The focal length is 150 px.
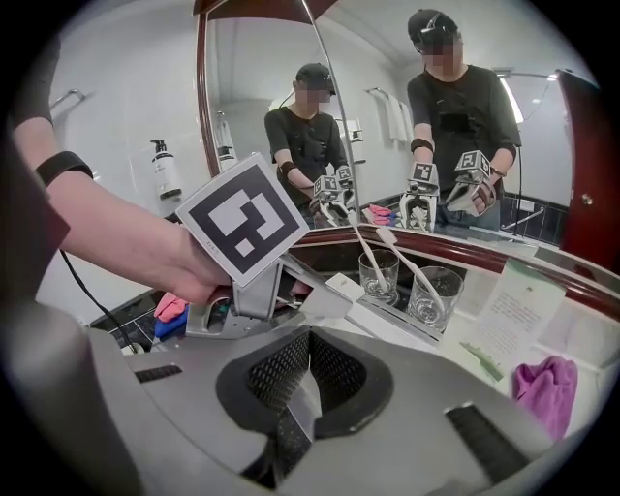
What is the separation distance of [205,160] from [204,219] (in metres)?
0.422

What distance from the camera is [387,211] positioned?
80.7 cm

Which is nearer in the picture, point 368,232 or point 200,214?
point 200,214

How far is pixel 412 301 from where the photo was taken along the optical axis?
0.217 metres

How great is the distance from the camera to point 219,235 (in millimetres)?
94

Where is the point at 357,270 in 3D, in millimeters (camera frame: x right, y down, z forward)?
(127, 56, 388)

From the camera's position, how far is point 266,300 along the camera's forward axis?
0.384 ft

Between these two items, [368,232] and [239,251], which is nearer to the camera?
[239,251]

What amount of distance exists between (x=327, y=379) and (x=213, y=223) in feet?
0.401

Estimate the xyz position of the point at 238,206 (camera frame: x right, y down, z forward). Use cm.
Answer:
(-5.3, -3.2, 9.7)

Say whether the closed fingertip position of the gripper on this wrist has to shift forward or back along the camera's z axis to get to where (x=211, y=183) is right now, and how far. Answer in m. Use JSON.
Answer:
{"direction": "back", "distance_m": 0.021}

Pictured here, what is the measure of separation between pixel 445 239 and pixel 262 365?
0.938 ft

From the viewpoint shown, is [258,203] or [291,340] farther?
[258,203]

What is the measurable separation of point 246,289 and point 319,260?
0.303 m

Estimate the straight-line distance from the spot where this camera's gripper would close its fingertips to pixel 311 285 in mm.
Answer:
33

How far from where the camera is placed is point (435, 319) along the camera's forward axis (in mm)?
185

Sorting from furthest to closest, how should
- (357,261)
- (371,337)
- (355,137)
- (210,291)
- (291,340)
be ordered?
(355,137) > (357,261) > (371,337) > (210,291) > (291,340)

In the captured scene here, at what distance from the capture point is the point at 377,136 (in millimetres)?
745

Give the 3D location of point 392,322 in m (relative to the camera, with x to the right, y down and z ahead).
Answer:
(0.114, 0.101, 0.177)

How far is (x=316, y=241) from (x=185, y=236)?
0.300 metres

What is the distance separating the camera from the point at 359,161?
2.055 ft

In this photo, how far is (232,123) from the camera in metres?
0.721

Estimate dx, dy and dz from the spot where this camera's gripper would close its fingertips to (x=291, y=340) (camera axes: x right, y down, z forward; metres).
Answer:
(-0.003, -0.007, -0.040)

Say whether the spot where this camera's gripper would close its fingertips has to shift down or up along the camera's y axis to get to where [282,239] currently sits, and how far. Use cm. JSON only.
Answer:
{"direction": "up", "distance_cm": 6.1}

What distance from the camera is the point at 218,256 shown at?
0.314ft

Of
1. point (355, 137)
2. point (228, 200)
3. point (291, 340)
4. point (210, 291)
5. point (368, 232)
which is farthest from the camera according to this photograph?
point (355, 137)

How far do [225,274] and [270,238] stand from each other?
5.3 cm
